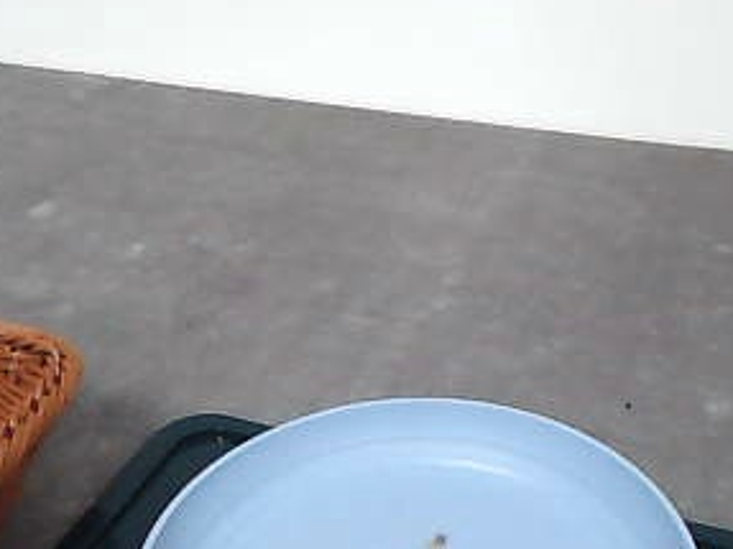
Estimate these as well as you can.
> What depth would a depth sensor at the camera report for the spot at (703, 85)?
74.2 cm.
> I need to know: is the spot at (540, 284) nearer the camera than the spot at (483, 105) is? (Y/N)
Y.
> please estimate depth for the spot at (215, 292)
62.1 cm.
